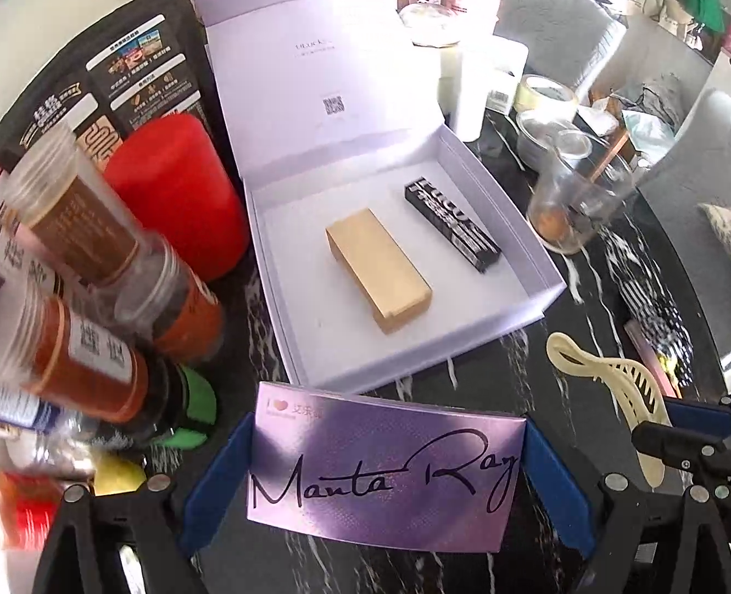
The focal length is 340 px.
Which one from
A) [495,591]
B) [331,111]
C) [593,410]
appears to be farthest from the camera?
[331,111]

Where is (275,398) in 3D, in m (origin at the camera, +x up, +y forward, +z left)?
(-0.032, 0.101, 0.029)

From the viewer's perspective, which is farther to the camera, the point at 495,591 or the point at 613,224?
the point at 613,224

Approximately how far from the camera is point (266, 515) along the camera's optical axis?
0.301ft

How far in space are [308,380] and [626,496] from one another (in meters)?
0.24

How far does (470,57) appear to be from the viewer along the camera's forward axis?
29.3cm

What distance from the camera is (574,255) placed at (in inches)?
12.25

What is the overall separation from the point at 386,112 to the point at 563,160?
0.609 ft

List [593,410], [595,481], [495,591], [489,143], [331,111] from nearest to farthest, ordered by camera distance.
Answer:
[595,481] < [495,591] < [593,410] < [331,111] < [489,143]

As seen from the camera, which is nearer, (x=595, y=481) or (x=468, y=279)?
(x=595, y=481)

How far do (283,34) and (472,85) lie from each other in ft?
0.74

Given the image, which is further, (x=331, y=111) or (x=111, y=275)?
(x=331, y=111)

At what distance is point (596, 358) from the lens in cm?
13.5

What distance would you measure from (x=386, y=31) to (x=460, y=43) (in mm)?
92

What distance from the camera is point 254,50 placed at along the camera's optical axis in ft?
0.95

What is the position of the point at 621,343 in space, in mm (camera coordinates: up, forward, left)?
(-43, 262, -254)

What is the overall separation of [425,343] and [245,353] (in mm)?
163

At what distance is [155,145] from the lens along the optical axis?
20.9 centimetres

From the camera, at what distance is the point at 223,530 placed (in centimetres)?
21.6

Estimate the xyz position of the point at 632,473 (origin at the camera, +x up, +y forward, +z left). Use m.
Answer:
(-0.160, 0.205, -0.246)

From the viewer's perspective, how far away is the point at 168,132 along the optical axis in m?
0.21

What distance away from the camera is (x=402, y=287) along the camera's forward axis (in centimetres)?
25.9

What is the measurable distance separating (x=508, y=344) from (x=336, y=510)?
0.750 feet
